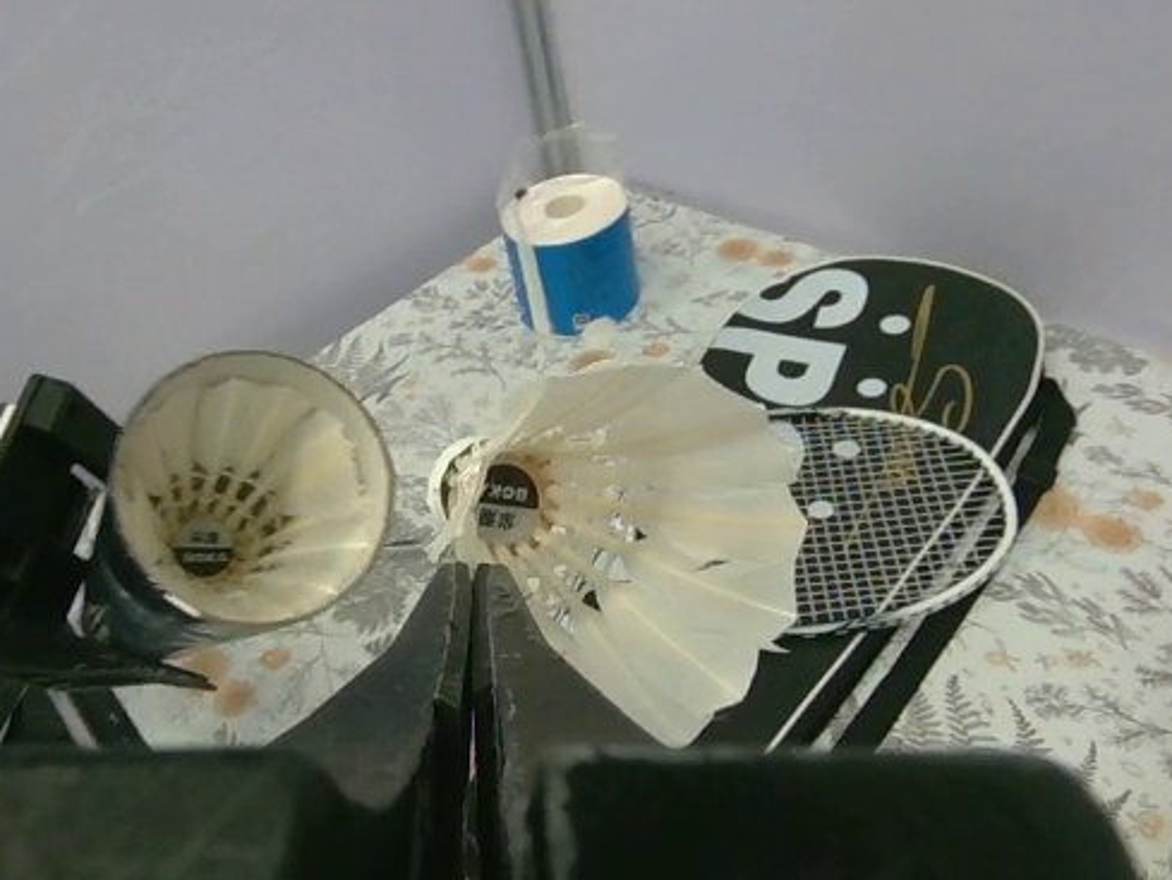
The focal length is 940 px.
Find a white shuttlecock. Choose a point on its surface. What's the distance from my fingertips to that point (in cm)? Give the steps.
Where the fingertips would meet: pixel (468, 591), depth ≈ 14.9 cm
White shuttlecock: pixel (255, 480), depth ≈ 25.0 cm
Ahead = object depth - fingertip depth = 25.0 - 14.9 = 10.1 cm
Right of the fingertips ≈ -5.8 cm
Down from the fingertips ≈ -1.6 cm
Total distance = √(ahead² + right² + down²) = √(10.1² + (-5.8)² + (-1.6)²) = 11.8 cm
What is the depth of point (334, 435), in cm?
23.8
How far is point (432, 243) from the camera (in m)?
1.022
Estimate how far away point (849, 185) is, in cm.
81.1
